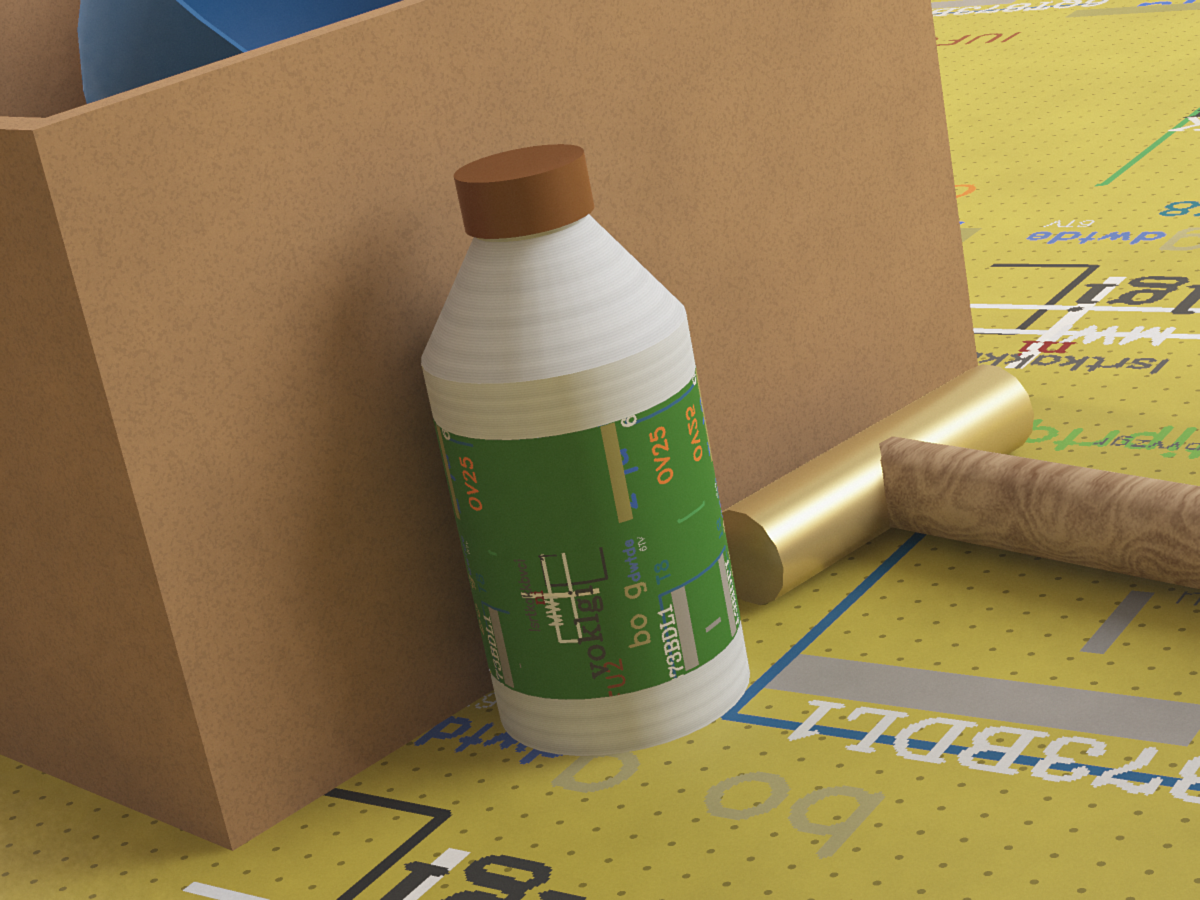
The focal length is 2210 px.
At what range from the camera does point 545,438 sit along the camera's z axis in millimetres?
487

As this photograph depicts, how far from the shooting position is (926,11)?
25.65 inches

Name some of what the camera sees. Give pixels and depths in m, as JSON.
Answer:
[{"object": "hammer", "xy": [960, 497], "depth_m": 0.571}]

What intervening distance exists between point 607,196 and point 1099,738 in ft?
0.61

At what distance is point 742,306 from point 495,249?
132 mm

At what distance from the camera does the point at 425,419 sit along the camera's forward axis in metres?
0.53

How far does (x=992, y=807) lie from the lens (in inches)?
18.23

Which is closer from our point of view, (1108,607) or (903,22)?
(1108,607)

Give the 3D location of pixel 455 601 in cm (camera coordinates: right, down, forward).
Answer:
(-3.6, 3.7, 54.5)

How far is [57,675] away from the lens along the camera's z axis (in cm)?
53.4

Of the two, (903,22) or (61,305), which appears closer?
(61,305)

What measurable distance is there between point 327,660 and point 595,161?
14.5 centimetres

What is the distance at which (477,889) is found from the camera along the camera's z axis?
470mm

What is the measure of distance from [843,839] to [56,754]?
0.681 ft

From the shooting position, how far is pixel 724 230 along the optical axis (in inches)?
23.60

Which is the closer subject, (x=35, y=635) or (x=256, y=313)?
(x=256, y=313)

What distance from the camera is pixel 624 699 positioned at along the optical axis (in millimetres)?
510

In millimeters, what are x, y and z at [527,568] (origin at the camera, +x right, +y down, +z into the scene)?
(-16, 27, 502)
